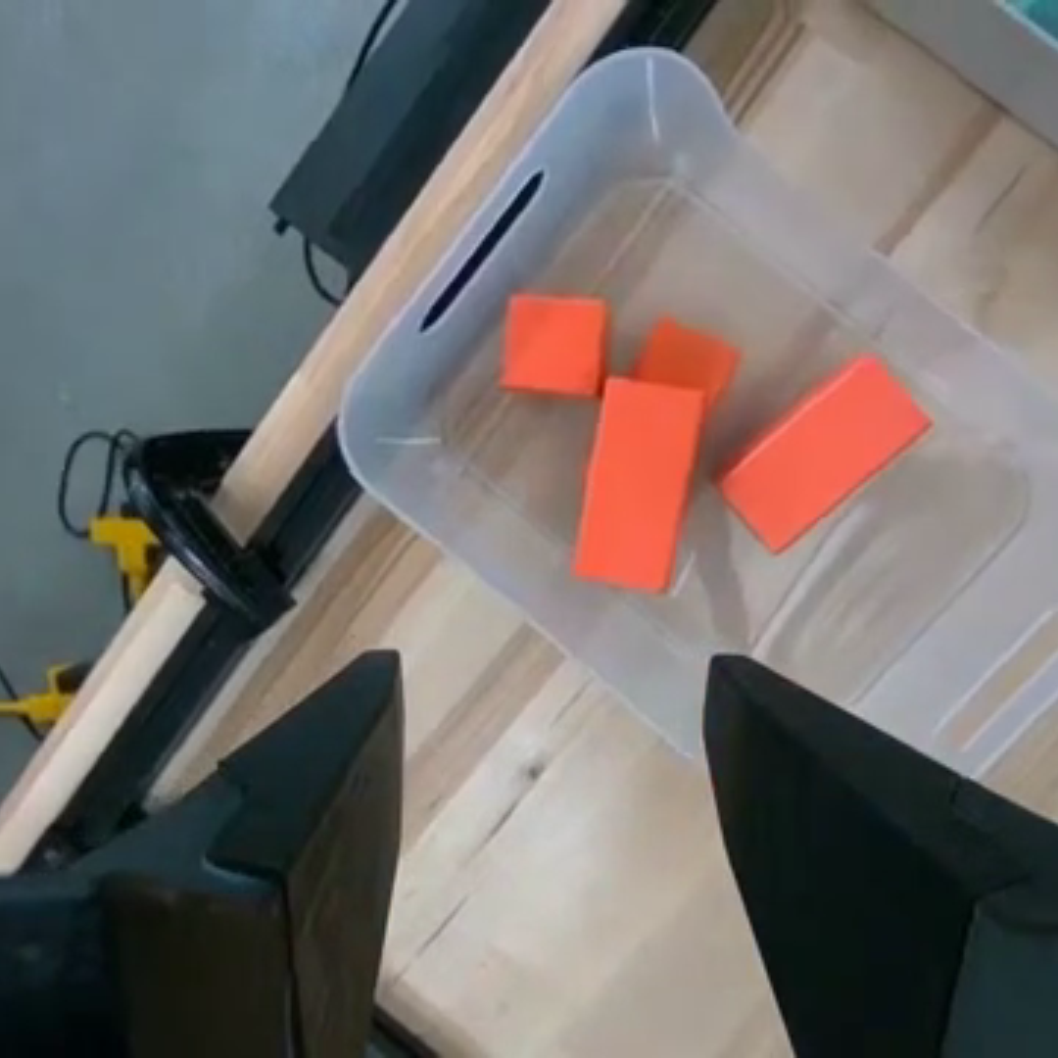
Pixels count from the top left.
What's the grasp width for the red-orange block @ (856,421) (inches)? 1.2
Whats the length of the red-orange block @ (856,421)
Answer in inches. 2.4
